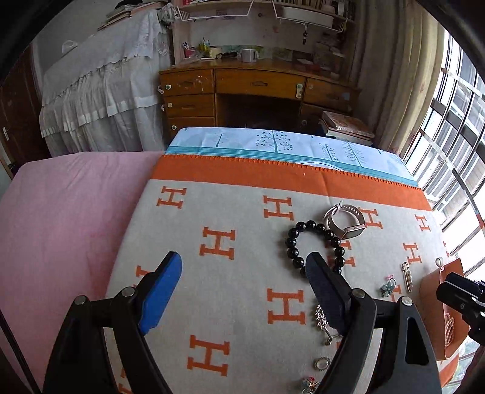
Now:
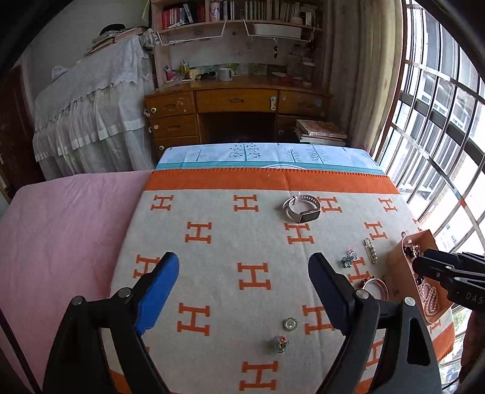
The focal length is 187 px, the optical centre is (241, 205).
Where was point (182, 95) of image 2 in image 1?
[200, 73]
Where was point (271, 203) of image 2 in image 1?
[309, 210]
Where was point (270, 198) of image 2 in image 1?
[307, 204]
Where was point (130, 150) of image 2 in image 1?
[140, 128]
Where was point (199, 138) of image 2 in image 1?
[215, 120]
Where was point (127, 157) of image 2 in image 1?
[137, 135]
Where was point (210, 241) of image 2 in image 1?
[233, 257]
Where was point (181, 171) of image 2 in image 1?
[197, 157]
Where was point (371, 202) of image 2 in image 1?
[408, 218]
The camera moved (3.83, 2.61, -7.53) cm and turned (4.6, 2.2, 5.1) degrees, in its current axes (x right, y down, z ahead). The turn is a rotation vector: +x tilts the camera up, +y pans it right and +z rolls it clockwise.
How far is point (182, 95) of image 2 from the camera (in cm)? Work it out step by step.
Same point in image 1: (200, 73)
Lens distortion: too large to triangulate
Depth by eye ≈ 94.6 cm
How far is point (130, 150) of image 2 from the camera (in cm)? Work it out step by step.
Same point in image 1: (140, 128)
Lens distortion: too large to triangulate
Depth by eye ≈ 109.4 cm
